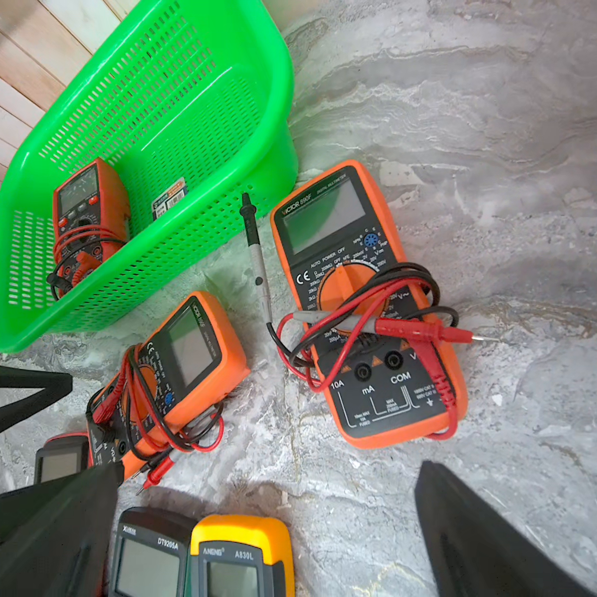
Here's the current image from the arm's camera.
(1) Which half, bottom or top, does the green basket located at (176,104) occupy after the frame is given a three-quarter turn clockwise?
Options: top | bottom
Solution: bottom
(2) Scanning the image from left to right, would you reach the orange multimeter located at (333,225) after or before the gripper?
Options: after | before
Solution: after
